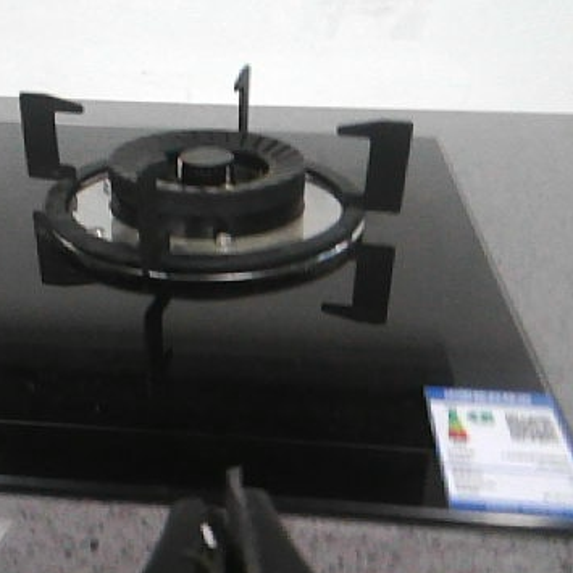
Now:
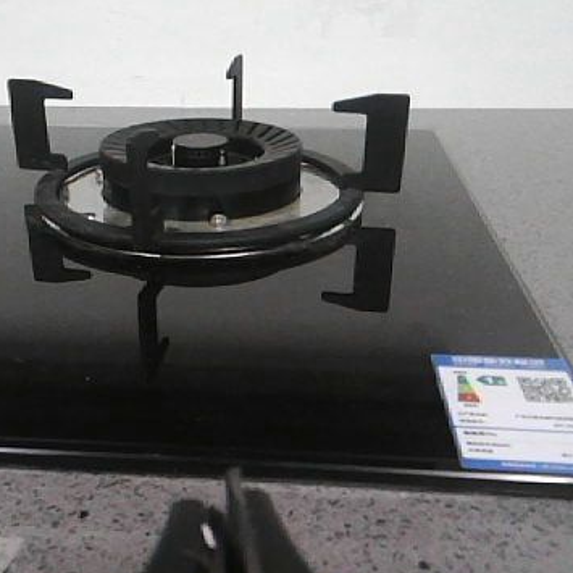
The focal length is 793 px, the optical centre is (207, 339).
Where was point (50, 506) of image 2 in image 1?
[63, 534]
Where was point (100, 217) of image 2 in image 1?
[109, 232]
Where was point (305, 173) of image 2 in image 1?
[309, 186]
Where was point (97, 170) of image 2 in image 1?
[105, 179]
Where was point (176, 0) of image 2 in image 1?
[184, 1]
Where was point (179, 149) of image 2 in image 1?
[186, 166]
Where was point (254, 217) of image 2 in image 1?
[258, 235]
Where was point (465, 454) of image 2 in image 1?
[452, 491]
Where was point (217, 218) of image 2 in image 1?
[222, 237]
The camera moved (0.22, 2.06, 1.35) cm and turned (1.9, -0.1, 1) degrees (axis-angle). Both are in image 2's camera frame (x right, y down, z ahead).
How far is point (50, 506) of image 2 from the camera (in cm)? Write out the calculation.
In image 1: (63, 534)
Lens distortion: small
Corrected for the turn = (63, 534) rotated by (-1.9, 0.1, -1) degrees = (67, 565)
Shift in y = 565 − 506 = 59 px
Pixels from centre = 565 − 339 = 226 px
Depth = (focal length × move down − pixels from centre × move ahead) ÷ shift = (793 × 2.06 − 226 × 1.35) ÷ 59 = (1633.58 − 305.1) ÷ 59 = 1328.48 ÷ 59 = 22.5 cm
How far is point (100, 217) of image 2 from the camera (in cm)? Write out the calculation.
In image 1: (109, 232)
Lens distortion: small
Corrected for the turn = (109, 232) rotated by (-1.9, 0.1, -1) degrees = (109, 260)
Shift in y = 260 − 217 = 43 px
Pixels from centre = 260 − 339 = -79 px
Depth = (focal length × move down − pixels from centre × move ahead) ÷ shift = (793 × 2.06 − (-79) × 1.35) ÷ 43 = (1633.58 − (-106.65)) ÷ 43 = 1740.23 ÷ 43 = 40.5 cm
